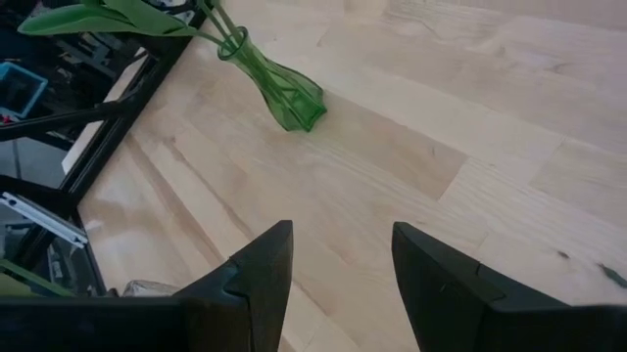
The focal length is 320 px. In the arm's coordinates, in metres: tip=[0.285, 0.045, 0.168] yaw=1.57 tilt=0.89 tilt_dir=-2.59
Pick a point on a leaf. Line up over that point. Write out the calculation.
Leaf: at (155, 22)
Where the gripper would land: (451, 269)
Gap right in the picture ≈ -0.123 m
Gap up in the picture ≈ 0.148 m
Picture right, in the arm's axes = (cos(yaw), sin(yaw)) = (cos(1.57), sin(1.57)) = (0.001, 1.000)
Picture up, in the arm's axes = (-sin(yaw), cos(yaw)) = (-1.000, 0.001)
Move = gap right · picture right + gap up · picture up = -0.123 · (0.001, 1.000) + 0.148 · (-1.000, 0.001) = (-0.148, -0.123) m
Target = tip + move = (0.285, 0.045) + (-0.148, -0.123) = (0.137, -0.078) m
Length of the move = √((-0.148)² + (-0.123)²) = 0.192 m
Lined up already (within 0.02 m)? 0.192 ≥ 0.02, so no
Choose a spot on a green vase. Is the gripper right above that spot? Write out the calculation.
Green vase: at (290, 92)
Where the gripper would land: (451, 269)
Gap right in the picture ≈ -0.124 m
Gap up in the picture ≈ 0.184 m
Picture right, in the arm's axes = (cos(yaw), sin(yaw)) = (cos(1.57), sin(1.57)) = (0.001, 1.000)
Picture up, in the arm's axes = (-sin(yaw), cos(yaw)) = (-1.000, 0.001)
Move = gap right · picture right + gap up · picture up = -0.124 · (0.001, 1.000) + 0.184 · (-1.000, 0.001) = (-0.184, -0.124) m
Target = tip + move = (0.285, 0.045) + (-0.184, -0.124) = (0.101, -0.079) m
Length of the move = √((-0.184)² + (-0.124)²) = 0.222 m
Lined up (within 0.02 m)? 0.222 ≥ 0.02, so no
